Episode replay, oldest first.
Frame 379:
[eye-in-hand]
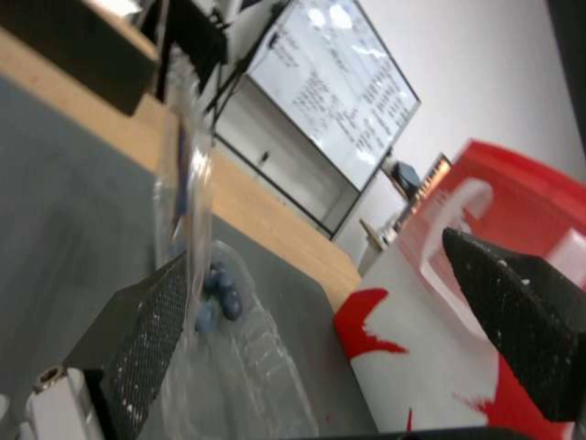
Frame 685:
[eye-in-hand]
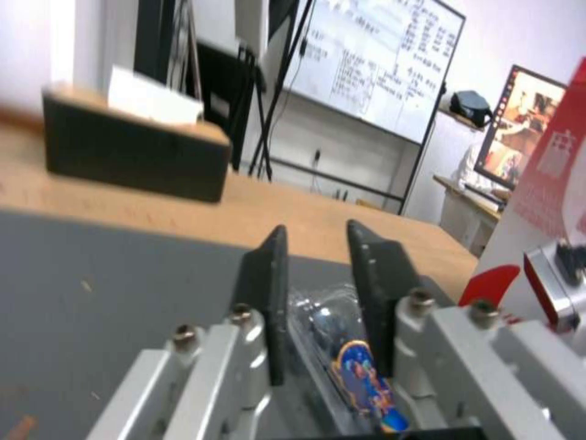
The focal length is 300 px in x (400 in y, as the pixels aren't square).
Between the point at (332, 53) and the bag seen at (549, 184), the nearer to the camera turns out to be the bag seen at (549, 184).
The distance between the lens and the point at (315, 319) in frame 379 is 0.4 m.
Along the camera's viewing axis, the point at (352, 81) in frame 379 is 2.6 m out.
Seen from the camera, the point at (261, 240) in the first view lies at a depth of 0.5 m.
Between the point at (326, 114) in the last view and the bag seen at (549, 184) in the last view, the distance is 2.5 m.
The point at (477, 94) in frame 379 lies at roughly 3.0 m from the camera.
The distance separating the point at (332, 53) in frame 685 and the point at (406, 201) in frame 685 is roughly 1.3 m.
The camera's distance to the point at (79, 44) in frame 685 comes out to 0.5 m.
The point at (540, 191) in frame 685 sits 0.4 m from the camera.
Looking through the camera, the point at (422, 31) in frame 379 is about 2.7 m away.
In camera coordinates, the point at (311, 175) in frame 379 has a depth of 3.0 m.
